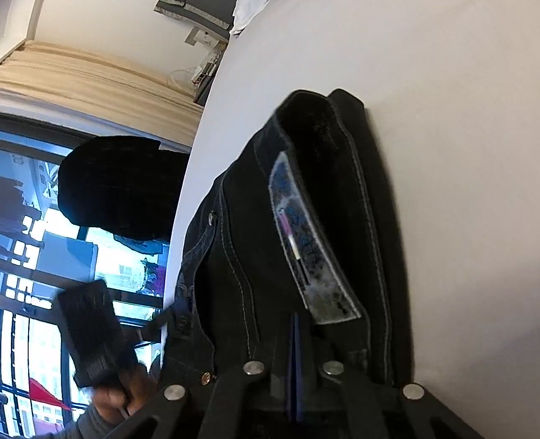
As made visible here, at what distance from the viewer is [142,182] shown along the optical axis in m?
1.095

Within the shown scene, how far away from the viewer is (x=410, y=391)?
0.057 metres

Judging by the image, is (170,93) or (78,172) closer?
(78,172)

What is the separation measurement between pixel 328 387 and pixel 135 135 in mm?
1752

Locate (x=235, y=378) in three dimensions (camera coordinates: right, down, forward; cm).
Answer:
(-1.2, 5.0, 7.1)

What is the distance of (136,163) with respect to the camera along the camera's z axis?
3.645 feet

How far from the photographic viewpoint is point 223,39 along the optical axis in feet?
4.886

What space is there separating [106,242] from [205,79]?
186.2 cm

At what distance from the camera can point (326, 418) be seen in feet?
0.190

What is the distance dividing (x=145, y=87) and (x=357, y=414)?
6.582ft

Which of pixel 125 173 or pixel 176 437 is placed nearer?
pixel 176 437

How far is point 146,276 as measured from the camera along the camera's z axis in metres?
2.424

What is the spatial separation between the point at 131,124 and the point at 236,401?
172.4 cm

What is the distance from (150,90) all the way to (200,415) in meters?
1.959

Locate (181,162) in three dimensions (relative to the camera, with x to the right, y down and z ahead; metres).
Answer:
(-0.451, -0.296, 1.237)

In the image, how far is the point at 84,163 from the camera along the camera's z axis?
987mm

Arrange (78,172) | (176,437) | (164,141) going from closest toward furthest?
(176,437)
(78,172)
(164,141)

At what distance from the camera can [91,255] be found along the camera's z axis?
197.3 centimetres

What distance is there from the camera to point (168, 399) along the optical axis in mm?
57

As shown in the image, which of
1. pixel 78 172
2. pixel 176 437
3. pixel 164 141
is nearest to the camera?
pixel 176 437

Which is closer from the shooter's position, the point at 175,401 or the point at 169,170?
the point at 175,401

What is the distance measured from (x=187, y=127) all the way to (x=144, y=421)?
1.800m

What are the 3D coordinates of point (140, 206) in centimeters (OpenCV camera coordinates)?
(-60.0, -7.5, 108.8)
